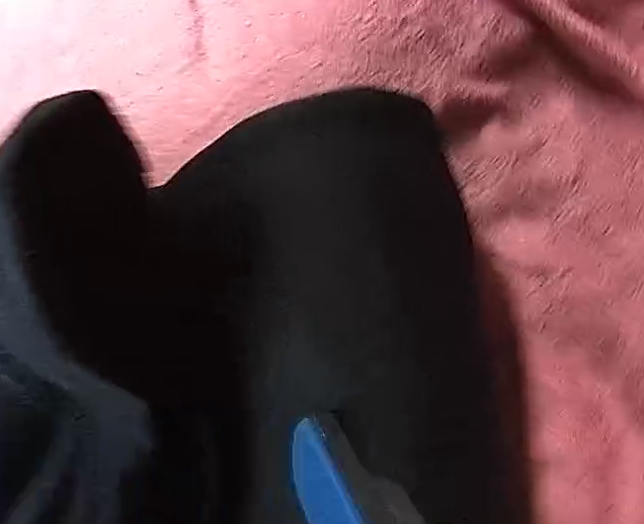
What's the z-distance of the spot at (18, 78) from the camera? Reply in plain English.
I'd estimate 38.2 cm.
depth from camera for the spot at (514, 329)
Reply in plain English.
That's 16.9 cm.
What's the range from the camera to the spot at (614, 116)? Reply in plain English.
It's 15.9 cm away.
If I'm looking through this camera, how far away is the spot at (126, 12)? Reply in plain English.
About 30.7 cm from the camera.
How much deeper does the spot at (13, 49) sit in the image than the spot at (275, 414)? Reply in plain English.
25.8 cm, approximately.
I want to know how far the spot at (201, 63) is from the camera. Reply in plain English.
I'd say 26.3 cm.
